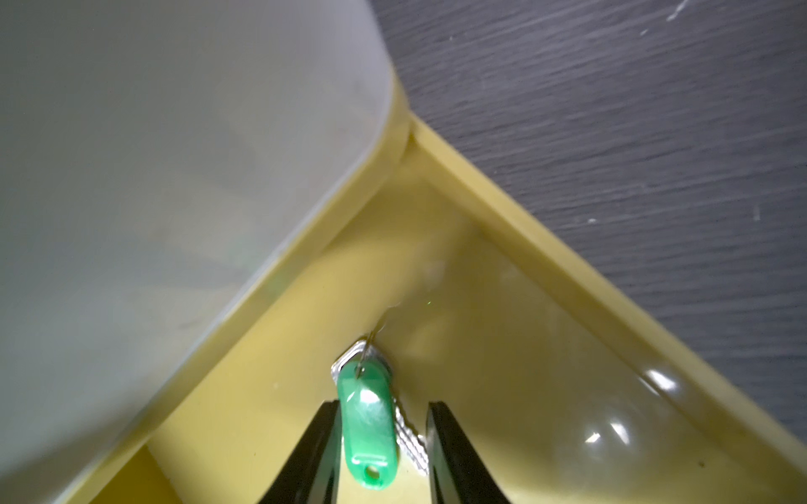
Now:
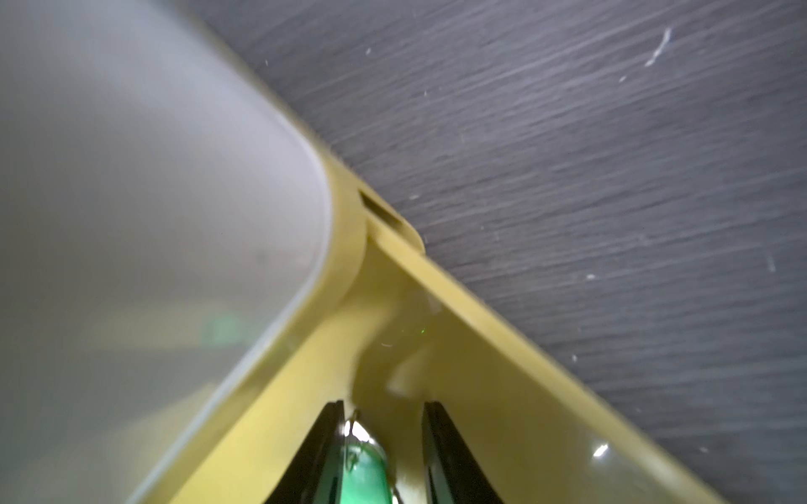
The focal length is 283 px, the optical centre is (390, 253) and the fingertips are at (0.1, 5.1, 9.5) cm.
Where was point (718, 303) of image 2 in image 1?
[703, 247]
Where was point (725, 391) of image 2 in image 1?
[698, 324]
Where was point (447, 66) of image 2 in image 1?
[474, 11]
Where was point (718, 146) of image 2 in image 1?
[725, 102]
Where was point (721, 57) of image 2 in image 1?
[739, 15]
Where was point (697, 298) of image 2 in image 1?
[686, 243]
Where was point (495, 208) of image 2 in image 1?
[510, 154]
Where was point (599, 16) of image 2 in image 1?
out of view
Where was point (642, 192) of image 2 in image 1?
[648, 144]
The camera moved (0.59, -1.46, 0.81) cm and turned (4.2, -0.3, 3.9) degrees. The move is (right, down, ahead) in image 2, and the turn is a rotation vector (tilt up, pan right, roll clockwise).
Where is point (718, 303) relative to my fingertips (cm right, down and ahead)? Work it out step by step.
Match in image 1: (703, 247)
Lens distortion: small
With the camera's turn undone = (703, 247) rotated by (-4.2, 0.3, -3.9) degrees = (705, 246)
Parallax in y = 246 - 303 = -57 px
Pixels from centre = 246 - 253 = -7 px
Depth = (focal length * move down - pixels from centre * move ahead) / parallax = (283 * (-1.46) - (-7) * 0.81) / (-57) = (-413.18 - (-5.67)) / (-57) = -407.51 / (-57) = 7.1 cm
Right of the camera = (x - centre x) * depth / focal length = (718 - 390) * 7.1 / 283 = 8.2 cm
Down from the camera = (y - centre y) * depth / focal length = (303 - 253) * 7.1 / 283 = 1.3 cm
Offset = (right, down, depth) - fingertips = (8.2, 1.3, 7.1) - (0.1, 5.1, 9.5) = (8.1, -3.8, -2.4) cm
Between the fingers? no
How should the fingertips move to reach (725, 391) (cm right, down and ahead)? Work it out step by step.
Match in image 1: (698, 324)
Lens distortion: small
With the camera's turn undone = (698, 324) rotated by (-4.2, 0.3, -3.9) degrees = (712, 325)
Parallax in y = 325 - 391 = -66 px
Pixels from centre = 325 - 253 = 72 px
Depth = (focal length * move down - pixels from centre * move ahead) / parallax = (283 * (-1.46) - 72 * 0.81) / (-66) = (-413.18 - 58.32) / (-66) = -471.5 / (-66) = 7.1 cm
Right of the camera ~ 8.5 cm
Down from the camera ~ 3.2 cm
Offset = (right, down, depth) - fingertips = (8.5, 3.2, 7.1) - (0.1, 5.1, 9.5) = (8.4, -1.9, -2.4) cm
Between the fingers? no
